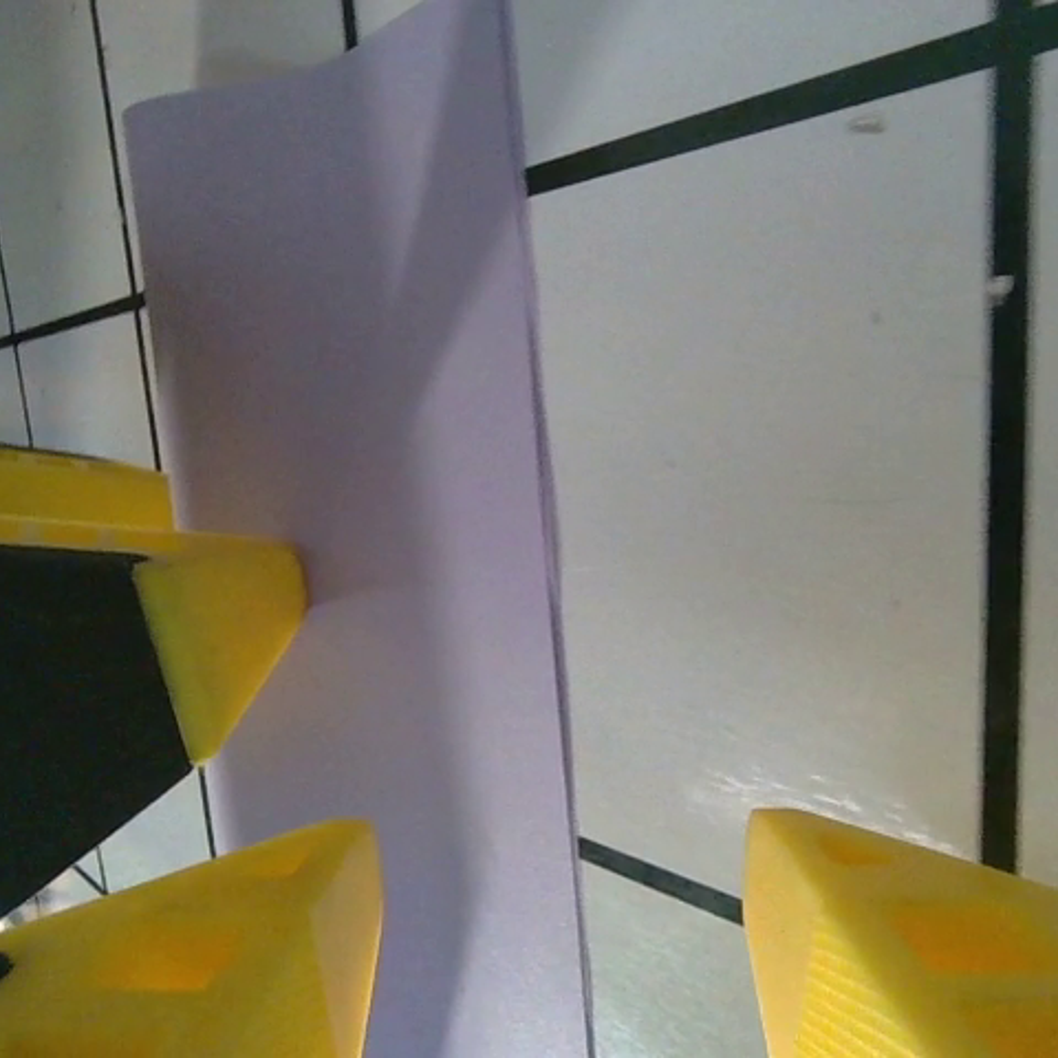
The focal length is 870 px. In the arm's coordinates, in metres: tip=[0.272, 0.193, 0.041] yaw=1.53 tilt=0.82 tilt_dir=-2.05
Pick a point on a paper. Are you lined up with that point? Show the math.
Paper: pixel (333, 210)
Going straight down, the gripper lands at: (722, 767)
Gap right in the picture ≈ -0.077 m
Gap up in the picture ≈ 0.083 m
Picture right, in the arm's axes = (cos(yaw), sin(yaw)) = (cos(1.53), sin(1.53)) = (0.041, 0.999)
Picture up, in the arm's axes = (-sin(yaw), cos(yaw)) = (-0.999, 0.041)
Move = gap right · picture right + gap up · picture up = -0.077 · (0.041, 0.999) + 0.083 · (-0.999, 0.041) = (-0.086, -0.074) m
Goal = tip + move = (0.272, 0.193) + (-0.086, -0.074) = (0.186, 0.119) m
Distance to move = √((-0.086)² + (-0.074)²) = 0.113 m
Lined up (within 0.02 m)? 0.113 ≥ 0.02, so no
